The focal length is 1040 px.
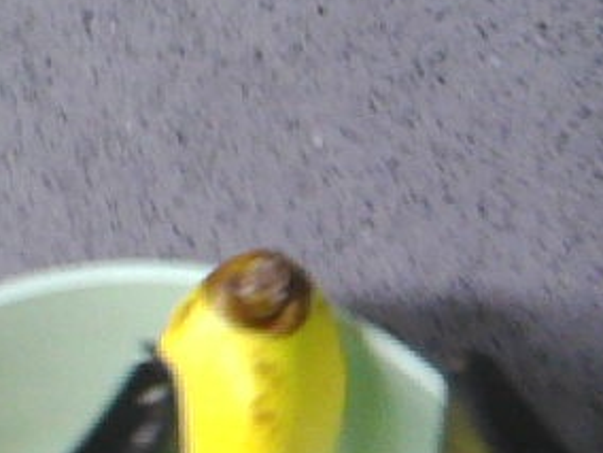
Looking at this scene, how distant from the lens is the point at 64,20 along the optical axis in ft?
1.25

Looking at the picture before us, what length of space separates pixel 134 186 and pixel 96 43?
6.7cm

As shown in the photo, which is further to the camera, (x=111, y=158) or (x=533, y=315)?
(x=111, y=158)

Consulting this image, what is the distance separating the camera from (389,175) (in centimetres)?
31.4

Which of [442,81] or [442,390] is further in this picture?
[442,81]

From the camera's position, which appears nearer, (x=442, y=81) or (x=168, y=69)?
(x=442, y=81)

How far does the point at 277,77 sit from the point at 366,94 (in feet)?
0.10

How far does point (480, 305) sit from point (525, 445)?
0.20 meters

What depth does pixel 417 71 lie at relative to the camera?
0.33m

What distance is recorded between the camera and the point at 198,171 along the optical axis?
33.3cm

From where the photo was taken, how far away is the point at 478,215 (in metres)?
0.30

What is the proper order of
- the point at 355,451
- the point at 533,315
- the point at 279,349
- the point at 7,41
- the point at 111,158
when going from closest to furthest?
the point at 279,349 < the point at 355,451 < the point at 533,315 < the point at 111,158 < the point at 7,41

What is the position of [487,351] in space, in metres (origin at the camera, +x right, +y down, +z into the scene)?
(0.050, 0.033, 0.282)

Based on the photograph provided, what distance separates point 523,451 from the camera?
0.09m

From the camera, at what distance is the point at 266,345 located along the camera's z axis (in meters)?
0.17

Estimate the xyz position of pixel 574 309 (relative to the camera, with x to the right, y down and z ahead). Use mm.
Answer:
(73, 22, 281)

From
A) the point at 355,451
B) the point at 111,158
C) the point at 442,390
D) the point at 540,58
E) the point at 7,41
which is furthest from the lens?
the point at 7,41

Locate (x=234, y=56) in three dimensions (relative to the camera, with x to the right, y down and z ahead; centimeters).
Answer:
(-2.3, -5.8, 35.1)

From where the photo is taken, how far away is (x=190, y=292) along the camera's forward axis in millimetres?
205

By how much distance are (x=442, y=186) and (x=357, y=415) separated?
126 mm

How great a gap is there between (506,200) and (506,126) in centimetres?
2.5

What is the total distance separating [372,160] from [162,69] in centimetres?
8.8

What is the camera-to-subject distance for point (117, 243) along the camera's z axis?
1.072 ft
